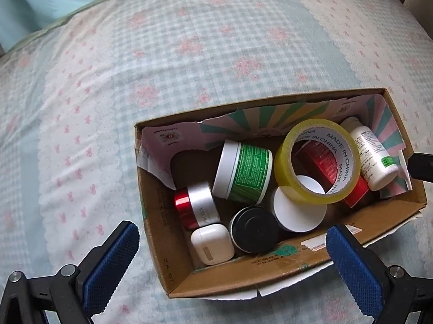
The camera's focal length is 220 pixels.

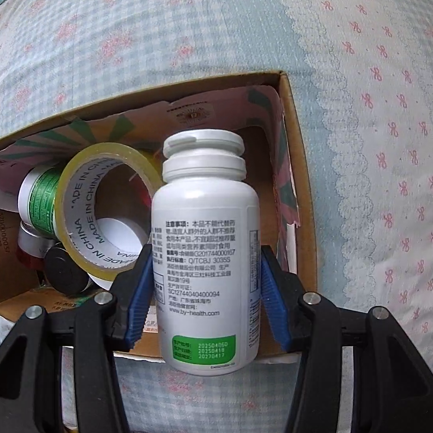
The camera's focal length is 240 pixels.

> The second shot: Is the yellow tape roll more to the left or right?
left
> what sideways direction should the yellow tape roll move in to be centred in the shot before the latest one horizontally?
left
